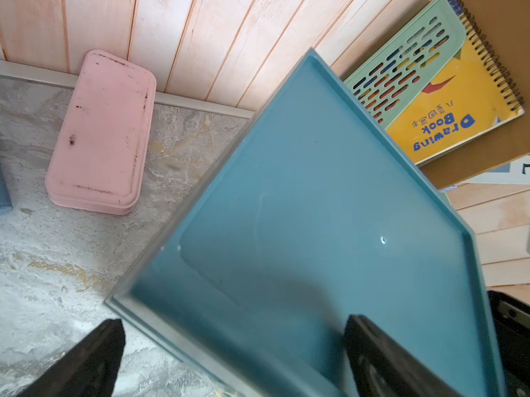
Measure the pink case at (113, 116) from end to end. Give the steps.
Real size ≈ 19.8 cm
Opposite edges: (84, 209), (131, 63)
Apparent size = √((131 − 84)² + (209 − 63)²) = 153 px
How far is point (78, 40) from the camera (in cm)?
29.9
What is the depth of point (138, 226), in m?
0.284
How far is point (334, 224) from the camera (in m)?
0.120
